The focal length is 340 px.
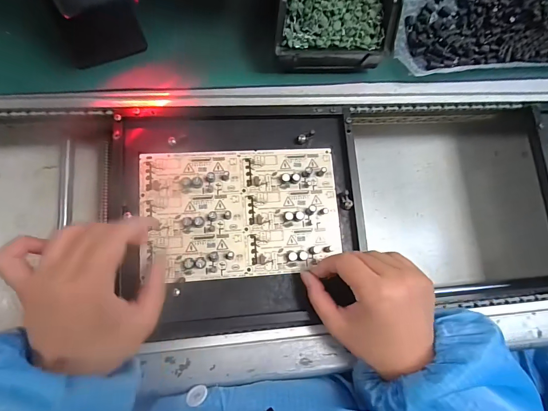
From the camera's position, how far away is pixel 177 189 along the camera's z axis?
0.351 m

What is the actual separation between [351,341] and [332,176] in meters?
0.173

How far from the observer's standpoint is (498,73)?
420mm

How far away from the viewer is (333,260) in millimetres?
310

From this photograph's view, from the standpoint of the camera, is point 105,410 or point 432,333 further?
point 432,333

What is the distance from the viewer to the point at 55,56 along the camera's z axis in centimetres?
35.4

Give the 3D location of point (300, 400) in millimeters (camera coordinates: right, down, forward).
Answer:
(23, 168, 291)

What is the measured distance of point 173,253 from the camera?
34.0 cm

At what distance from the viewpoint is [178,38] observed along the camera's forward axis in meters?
0.381

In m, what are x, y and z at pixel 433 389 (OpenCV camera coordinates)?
(0.117, 0.134, 0.247)

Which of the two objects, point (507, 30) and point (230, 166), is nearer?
point (230, 166)

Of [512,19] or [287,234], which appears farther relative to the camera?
[512,19]

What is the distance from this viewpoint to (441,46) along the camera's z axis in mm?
407

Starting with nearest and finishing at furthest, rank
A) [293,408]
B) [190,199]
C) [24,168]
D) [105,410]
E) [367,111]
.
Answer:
[105,410], [293,408], [190,199], [367,111], [24,168]

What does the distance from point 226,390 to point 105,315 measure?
5.08 inches

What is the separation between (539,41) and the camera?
1.393 feet

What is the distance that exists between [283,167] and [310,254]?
0.327 ft

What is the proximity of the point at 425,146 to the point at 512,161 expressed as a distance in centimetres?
12.7

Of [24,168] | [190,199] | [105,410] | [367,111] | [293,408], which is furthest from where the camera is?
[24,168]

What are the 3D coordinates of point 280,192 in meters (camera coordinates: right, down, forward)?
(0.007, -0.014, 0.366)

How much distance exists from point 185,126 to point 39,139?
220mm

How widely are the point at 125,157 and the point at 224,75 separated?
0.469 ft

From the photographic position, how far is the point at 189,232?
34.5 cm
